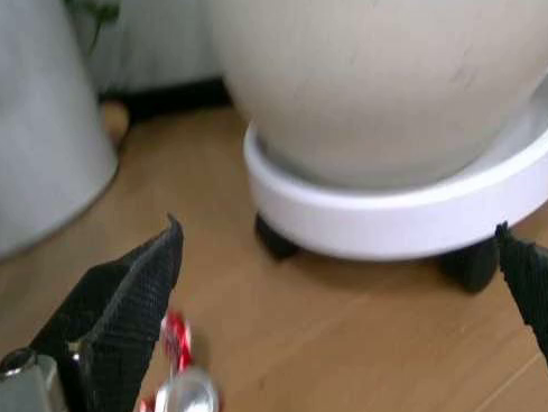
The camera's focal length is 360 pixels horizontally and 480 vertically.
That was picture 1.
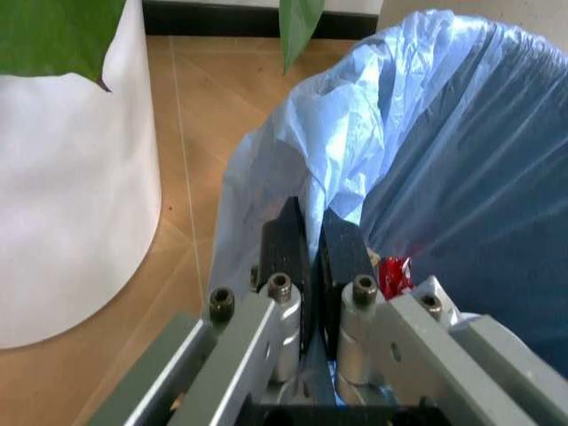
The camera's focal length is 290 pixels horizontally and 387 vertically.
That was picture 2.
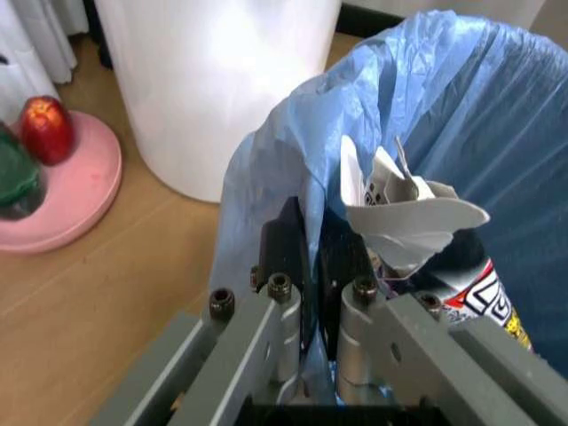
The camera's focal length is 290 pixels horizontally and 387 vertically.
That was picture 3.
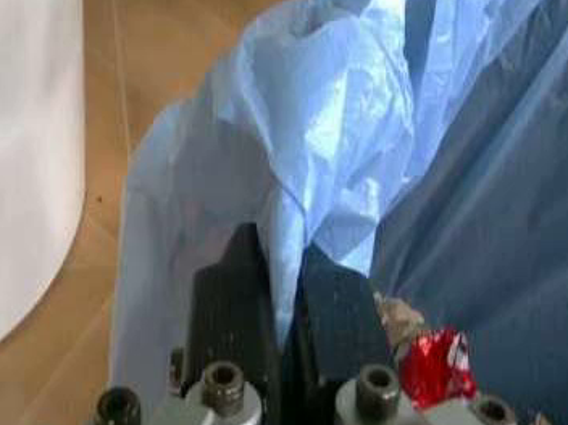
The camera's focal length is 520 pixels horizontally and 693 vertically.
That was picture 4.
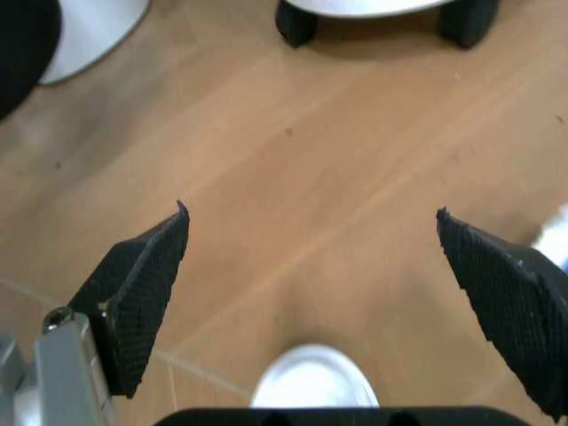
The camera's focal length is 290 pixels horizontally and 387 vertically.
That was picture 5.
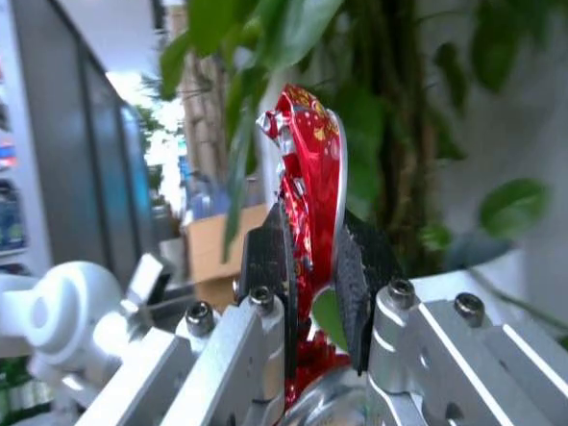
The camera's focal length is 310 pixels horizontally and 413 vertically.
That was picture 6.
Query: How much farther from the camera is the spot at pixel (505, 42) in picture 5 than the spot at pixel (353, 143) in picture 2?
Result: 22.1 cm
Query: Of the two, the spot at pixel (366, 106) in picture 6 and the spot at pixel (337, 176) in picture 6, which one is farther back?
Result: The spot at pixel (366, 106) in picture 6
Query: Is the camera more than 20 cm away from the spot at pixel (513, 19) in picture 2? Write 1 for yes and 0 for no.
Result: 1
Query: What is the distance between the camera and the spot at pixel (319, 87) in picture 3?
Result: 12.5 cm
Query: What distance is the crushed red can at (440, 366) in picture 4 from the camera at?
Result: 26.0 cm
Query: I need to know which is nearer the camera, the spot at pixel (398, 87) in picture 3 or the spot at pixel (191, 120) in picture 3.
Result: The spot at pixel (398, 87) in picture 3
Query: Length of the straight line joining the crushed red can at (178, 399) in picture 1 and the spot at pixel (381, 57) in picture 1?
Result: 28.7 cm
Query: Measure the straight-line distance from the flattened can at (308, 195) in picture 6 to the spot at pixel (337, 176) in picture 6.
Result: 1.3 cm
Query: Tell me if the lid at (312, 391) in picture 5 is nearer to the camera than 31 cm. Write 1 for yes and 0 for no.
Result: 1
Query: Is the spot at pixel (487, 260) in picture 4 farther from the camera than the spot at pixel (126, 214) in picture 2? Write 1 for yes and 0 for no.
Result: 0
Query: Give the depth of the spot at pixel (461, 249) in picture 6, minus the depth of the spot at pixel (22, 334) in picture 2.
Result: 8.2 cm
